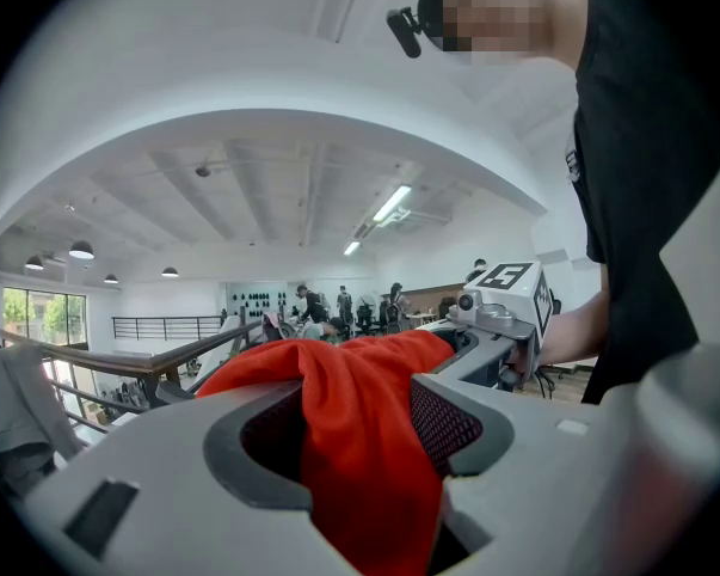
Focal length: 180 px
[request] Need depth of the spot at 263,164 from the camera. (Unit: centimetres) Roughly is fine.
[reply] 254 centimetres
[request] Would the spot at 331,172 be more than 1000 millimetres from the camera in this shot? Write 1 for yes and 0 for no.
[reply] 1
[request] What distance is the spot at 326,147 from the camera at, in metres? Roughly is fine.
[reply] 2.22 metres
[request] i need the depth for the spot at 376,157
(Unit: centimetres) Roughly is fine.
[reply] 252 centimetres
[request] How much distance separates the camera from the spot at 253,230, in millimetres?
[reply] 4882 millimetres
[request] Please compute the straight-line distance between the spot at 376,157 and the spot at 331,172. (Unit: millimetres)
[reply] 872 millimetres
